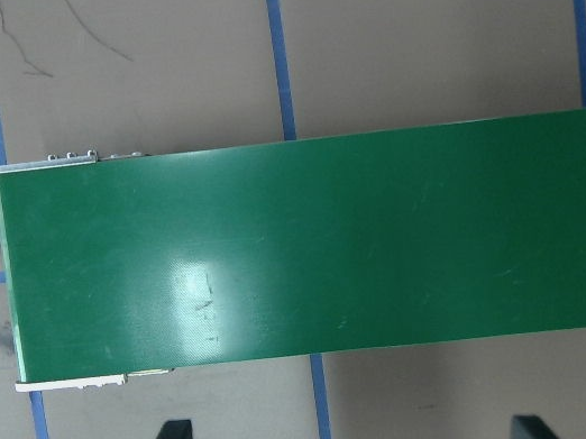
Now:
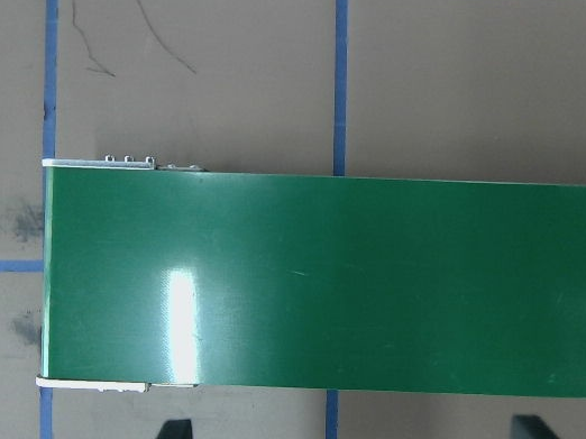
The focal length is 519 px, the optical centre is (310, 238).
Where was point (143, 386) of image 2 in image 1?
[121, 377]
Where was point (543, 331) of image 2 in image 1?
[511, 268]
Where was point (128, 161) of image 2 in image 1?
[70, 157]
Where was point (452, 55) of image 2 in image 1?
[388, 2]
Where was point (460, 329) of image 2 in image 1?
[426, 277]
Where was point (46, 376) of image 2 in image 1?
[25, 381]
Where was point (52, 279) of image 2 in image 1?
[14, 286]
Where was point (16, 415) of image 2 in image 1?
[11, 425]
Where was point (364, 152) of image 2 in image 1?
[312, 114]
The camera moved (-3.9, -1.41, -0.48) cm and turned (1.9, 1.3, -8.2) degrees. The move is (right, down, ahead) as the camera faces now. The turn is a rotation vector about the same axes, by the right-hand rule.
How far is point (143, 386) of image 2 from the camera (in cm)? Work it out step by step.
Same point in image 1: (121, 377)
Lens distortion: small
Without the rotation = (121, 377) rotated by (-1.9, -1.3, 8.2) degrees = (86, 367)
Shift in x = 86 - 143 = -57 px
Pixels from centre = 86 - 310 = -224 px
Depth = (focal length * move right - pixels from centre * move ahead) / shift = (519 * (-3.9) - (-224) * (-0.48)) / (-57) = (-2024.1 - 107.52) / (-57) = -2131.62 / (-57) = 37.4 cm
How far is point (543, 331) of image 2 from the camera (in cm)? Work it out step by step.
Same point in image 1: (511, 268)
Lens distortion: small
Without the rotation = (511, 268) rotated by (-1.9, -1.3, 8.2) degrees = (491, 312)
Shift in x = 491 - 543 = -52 px
Pixels from centre = 491 - 310 = 181 px
Depth = (focal length * move right - pixels from centre * move ahead) / shift = (519 * (-3.9) - 181 * (-0.48)) / (-52) = (-2024.1 - (-86.88)) / (-52) = -1937.22 / (-52) = 37.3 cm
